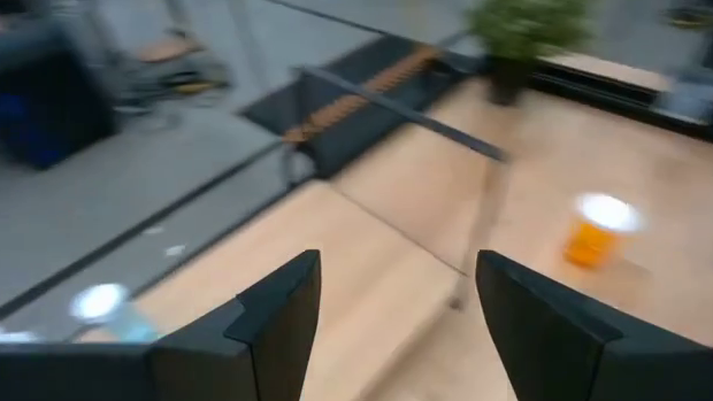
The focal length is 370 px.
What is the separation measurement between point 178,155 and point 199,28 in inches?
69.87

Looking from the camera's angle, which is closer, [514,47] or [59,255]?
[514,47]

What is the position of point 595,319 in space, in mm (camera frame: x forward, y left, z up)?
(63, -42, -21)

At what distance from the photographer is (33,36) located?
1705mm

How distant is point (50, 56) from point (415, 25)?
241.2cm

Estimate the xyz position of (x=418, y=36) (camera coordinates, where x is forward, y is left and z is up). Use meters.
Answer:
(2.862, -0.472, 1.264)

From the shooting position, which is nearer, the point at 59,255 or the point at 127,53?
the point at 59,255

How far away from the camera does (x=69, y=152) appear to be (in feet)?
6.370

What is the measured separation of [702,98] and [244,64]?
2.601 meters

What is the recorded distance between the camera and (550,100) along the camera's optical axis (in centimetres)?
60.0

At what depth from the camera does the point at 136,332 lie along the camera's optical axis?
0.277 metres

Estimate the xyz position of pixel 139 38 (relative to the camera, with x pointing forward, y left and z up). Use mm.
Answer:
(2630, 1522, 1139)

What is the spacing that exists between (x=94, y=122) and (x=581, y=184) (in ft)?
7.461

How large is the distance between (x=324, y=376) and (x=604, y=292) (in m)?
0.279

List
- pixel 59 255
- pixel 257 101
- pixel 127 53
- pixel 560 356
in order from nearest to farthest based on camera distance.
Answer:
1. pixel 560 356
2. pixel 59 255
3. pixel 257 101
4. pixel 127 53

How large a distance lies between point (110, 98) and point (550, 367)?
2539 mm

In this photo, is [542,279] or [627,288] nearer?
[542,279]

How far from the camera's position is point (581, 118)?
0.561 metres

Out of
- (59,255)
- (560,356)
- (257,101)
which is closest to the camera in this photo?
(560,356)

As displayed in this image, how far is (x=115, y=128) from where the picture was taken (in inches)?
81.10

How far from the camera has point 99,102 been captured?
6.363 ft

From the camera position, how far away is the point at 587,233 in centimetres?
34.8

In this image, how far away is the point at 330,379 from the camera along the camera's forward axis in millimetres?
265
